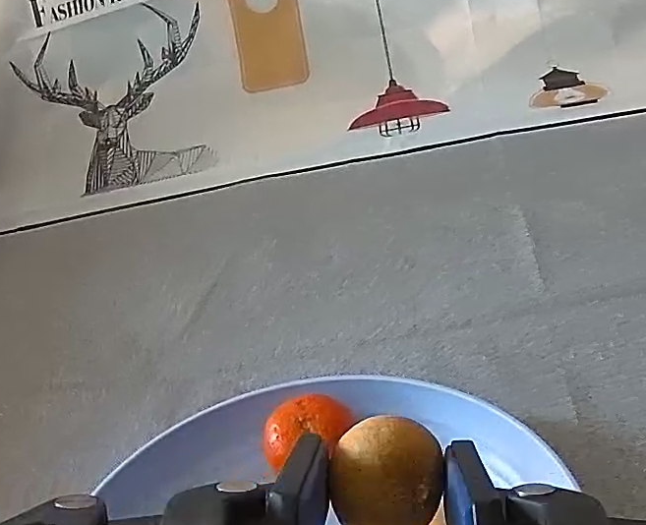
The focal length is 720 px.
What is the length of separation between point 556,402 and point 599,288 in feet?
0.272

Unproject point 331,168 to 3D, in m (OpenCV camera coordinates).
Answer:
(0.006, -0.070, 0.549)

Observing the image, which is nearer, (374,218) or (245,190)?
(374,218)

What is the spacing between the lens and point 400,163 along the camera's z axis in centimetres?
52.7

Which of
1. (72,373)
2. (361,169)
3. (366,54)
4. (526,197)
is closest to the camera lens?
(72,373)

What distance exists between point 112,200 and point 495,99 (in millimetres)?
323

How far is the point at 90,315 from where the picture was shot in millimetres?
456

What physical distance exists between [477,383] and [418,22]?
1.257 feet

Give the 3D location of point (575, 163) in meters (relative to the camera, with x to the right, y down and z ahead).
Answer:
(0.166, -0.066, 0.467)

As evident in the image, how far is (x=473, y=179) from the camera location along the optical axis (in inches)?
18.94

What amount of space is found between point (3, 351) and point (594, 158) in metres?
0.408

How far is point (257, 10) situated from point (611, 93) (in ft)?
1.012

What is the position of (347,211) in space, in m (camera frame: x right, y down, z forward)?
(0.016, -0.033, 0.488)

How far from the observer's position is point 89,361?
415mm

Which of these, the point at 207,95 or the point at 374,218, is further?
the point at 207,95

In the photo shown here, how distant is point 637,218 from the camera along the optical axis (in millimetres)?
398

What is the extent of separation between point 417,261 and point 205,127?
29.4cm

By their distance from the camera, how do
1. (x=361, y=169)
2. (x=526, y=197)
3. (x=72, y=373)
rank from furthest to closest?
(x=361, y=169) → (x=526, y=197) → (x=72, y=373)

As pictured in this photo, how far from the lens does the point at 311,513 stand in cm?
11.1

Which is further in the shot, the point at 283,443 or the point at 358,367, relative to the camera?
the point at 358,367

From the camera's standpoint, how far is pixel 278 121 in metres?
0.625

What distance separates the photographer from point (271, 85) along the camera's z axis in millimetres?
637

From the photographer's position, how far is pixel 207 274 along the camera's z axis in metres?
0.464
